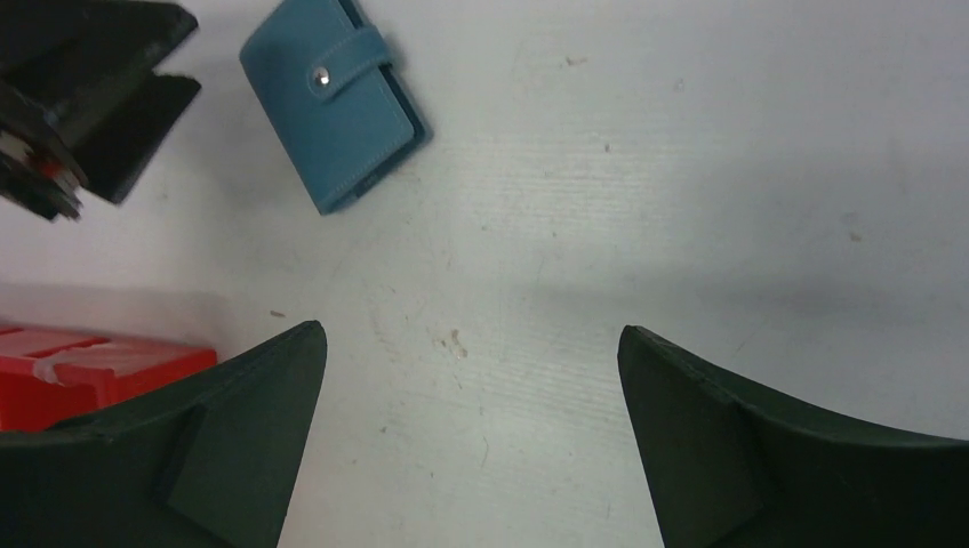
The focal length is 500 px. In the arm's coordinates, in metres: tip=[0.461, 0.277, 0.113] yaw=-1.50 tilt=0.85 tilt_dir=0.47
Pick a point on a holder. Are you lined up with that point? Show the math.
Holder: pixel (334, 102)
Going straight down, the gripper lands at: (557, 289)
Gap right in the image ≈ -0.113 m
Gap up in the image ≈ 0.093 m
Image right, in the arm's axes = (cos(yaw), sin(yaw)) = (cos(-1.50), sin(-1.50)) = (0.071, -0.997)
Image up, in the arm's axes = (-sin(yaw), cos(yaw)) = (0.997, 0.071)
Move = gap right × image right + gap up × image up = -0.113 × (0.071, -0.997) + 0.093 × (0.997, 0.071) = (0.085, 0.119) m
Goal = tip + move = (0.461, 0.277) + (0.085, 0.119) = (0.546, 0.396) m
Distance to move = √(0.085² + 0.119²) = 0.146 m
Lined up (within 0.02 m)? 0.146 ≥ 0.02, so no
